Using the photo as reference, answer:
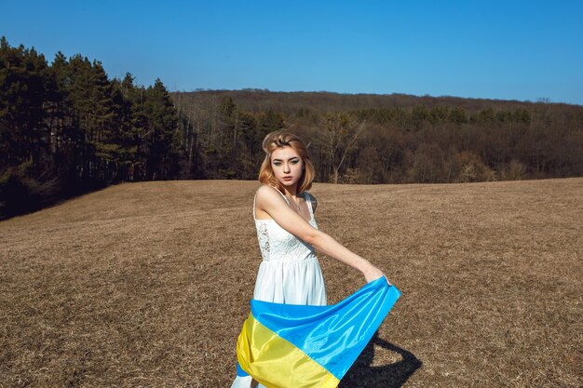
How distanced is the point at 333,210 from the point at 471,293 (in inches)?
317

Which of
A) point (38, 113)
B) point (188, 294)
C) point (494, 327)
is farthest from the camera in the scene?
point (38, 113)

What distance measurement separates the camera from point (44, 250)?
441 inches

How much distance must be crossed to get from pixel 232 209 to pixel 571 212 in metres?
12.3

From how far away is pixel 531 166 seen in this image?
7812cm

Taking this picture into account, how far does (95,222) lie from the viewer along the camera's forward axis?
685 inches

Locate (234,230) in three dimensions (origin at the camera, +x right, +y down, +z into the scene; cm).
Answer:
(-175, 111, 1289)

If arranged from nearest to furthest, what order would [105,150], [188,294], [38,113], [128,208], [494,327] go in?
[494,327]
[188,294]
[128,208]
[38,113]
[105,150]

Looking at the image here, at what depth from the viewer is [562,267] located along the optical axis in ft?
30.2

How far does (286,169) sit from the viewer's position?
2.86 metres

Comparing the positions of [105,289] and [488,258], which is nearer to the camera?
[105,289]

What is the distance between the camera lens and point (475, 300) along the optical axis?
758 centimetres

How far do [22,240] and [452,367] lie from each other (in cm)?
1381

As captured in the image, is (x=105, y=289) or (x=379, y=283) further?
(x=105, y=289)

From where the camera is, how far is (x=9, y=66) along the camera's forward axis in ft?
114

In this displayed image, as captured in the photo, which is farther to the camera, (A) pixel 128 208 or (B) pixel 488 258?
(A) pixel 128 208

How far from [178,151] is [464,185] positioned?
44.3 metres

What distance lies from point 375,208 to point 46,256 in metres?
10.7

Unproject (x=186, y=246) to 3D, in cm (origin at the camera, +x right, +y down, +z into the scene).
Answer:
(-281, 140, 1132)

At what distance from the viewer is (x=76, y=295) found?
7.80m

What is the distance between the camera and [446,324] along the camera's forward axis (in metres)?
6.67

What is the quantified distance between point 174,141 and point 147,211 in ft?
106

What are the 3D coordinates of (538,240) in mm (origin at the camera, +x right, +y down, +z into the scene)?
(6475, 1219, 11055)
